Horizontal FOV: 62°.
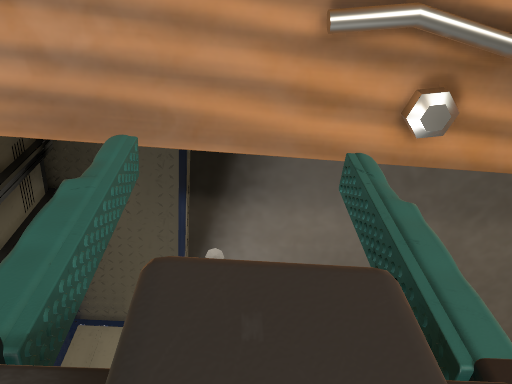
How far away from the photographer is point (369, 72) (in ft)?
1.06

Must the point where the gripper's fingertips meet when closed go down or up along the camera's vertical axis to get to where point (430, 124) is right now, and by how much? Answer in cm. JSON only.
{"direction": "up", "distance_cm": 4.1}

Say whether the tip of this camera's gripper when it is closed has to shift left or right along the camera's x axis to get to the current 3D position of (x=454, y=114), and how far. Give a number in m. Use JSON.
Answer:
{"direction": "right", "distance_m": 0.158}

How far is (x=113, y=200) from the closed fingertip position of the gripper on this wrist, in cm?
5.6

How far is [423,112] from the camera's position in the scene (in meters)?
0.32

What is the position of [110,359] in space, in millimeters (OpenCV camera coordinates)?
(-405, 466, 1178)

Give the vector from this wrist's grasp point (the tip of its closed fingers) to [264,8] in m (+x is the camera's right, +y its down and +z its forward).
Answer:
(0.011, -0.118, 0.129)

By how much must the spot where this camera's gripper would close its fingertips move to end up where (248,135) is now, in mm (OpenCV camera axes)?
(-1, -35, 176)

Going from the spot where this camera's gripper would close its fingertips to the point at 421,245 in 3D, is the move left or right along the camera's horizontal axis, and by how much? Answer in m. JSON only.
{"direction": "right", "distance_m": 0.050}

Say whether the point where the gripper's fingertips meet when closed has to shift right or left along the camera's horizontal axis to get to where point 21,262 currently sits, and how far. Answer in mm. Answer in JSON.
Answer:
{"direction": "left", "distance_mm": 46}

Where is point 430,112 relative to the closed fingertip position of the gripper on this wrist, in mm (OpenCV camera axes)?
(138, -49, 153)

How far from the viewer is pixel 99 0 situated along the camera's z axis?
292mm

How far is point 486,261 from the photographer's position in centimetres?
143.4

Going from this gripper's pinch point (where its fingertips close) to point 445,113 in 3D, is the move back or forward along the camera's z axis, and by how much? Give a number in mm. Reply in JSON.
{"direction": "forward", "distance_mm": 153}

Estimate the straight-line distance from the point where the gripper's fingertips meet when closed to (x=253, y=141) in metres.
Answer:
0.18

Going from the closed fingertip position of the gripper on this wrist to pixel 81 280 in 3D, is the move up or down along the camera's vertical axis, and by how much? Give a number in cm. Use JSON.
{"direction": "down", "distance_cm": 3.3}

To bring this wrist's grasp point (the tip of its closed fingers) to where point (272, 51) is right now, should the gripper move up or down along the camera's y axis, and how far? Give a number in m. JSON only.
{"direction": "up", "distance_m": 0.092}

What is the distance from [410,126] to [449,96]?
3.5 cm

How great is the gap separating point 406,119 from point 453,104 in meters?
0.04

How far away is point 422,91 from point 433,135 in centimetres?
3.6
